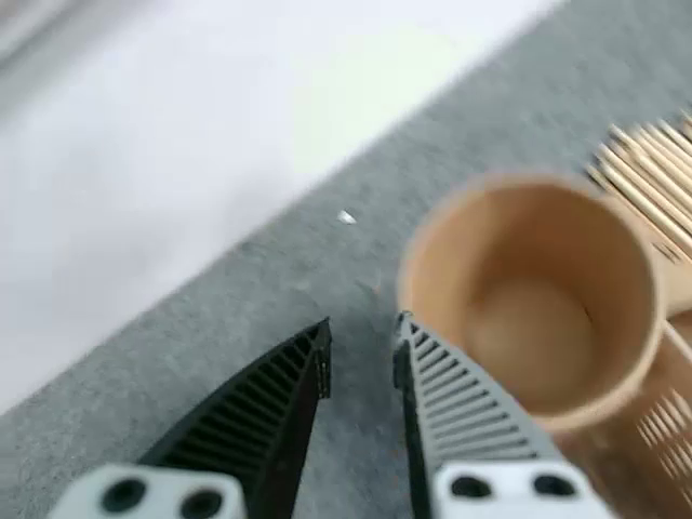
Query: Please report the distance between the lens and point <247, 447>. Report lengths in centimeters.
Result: about 8.9 cm
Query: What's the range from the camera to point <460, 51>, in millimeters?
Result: about 426 mm
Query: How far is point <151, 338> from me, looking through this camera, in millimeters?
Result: about 435 mm
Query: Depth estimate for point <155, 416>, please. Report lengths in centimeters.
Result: about 40.1 cm
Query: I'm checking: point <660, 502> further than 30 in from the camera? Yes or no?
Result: no
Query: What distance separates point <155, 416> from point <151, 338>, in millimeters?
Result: about 69 mm
